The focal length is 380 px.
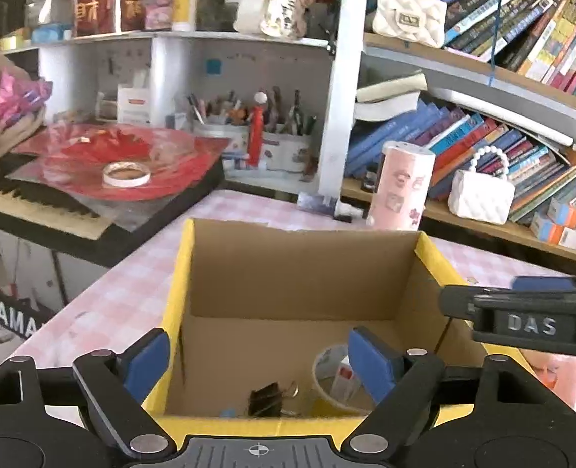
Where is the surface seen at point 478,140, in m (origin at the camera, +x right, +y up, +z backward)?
(0.371, 0.181, -0.646)

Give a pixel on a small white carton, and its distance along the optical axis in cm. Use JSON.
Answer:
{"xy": [344, 381], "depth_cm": 29.4}

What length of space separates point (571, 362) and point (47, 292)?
54.30 inches

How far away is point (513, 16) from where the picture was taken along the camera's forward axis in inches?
20.34

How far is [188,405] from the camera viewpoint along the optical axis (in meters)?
0.282

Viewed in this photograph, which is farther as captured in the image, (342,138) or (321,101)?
(321,101)

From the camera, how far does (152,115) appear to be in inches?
30.82

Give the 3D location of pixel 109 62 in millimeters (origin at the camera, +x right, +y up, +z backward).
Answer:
(-540, 535, -974)

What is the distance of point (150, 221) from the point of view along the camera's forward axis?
1.652 ft

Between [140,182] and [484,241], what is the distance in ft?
2.064

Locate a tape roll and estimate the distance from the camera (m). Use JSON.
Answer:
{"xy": [125, 173], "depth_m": 0.573}

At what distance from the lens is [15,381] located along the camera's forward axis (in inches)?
2.79

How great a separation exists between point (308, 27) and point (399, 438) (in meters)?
0.728

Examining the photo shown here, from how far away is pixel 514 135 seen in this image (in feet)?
2.043

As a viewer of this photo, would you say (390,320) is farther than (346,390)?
Yes

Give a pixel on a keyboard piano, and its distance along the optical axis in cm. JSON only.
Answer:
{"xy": [23, 198], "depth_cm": 54.9}

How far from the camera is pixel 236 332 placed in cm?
37.3

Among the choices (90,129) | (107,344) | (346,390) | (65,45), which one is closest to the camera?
(346,390)

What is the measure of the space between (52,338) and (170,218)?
284 mm

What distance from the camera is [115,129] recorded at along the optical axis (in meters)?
0.736
